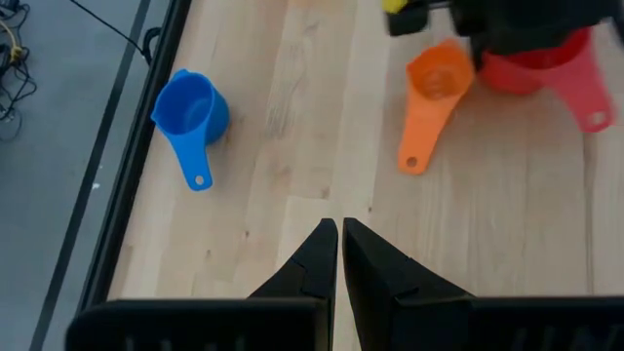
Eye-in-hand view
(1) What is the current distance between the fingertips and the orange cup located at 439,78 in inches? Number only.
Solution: 9.4
